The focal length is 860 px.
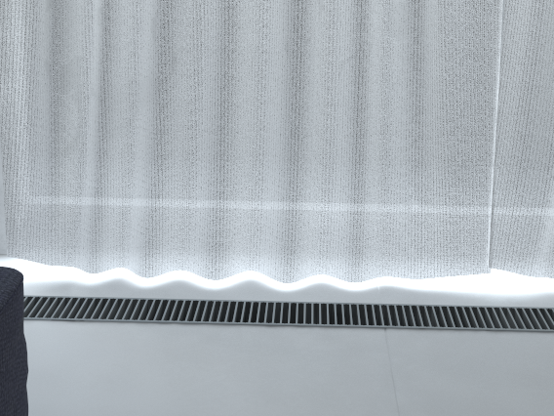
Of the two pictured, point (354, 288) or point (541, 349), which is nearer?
point (541, 349)

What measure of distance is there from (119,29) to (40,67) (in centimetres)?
20

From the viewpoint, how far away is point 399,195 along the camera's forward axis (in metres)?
1.98

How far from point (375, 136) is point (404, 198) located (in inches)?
6.2

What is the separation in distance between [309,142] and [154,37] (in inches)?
16.3

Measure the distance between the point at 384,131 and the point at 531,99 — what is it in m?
0.34

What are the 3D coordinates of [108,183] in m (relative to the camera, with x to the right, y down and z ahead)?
(-0.38, -0.06, 1.99)

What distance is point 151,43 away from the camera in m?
1.88

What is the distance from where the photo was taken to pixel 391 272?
206 centimetres

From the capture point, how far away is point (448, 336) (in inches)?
71.7

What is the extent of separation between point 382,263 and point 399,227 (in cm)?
10

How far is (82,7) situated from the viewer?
1879 mm

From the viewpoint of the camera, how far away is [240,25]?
6.10 ft

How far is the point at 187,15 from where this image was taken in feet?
6.11

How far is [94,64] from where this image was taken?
192 centimetres

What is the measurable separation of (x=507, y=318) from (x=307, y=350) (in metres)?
0.48

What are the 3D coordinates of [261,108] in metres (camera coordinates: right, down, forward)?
(-0.03, -0.22, 1.96)

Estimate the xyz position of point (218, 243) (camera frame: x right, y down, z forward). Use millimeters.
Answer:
(-132, 79, 2006)

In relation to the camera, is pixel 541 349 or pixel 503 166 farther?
pixel 503 166

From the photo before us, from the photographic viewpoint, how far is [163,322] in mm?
1867

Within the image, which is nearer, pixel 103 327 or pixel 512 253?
pixel 103 327
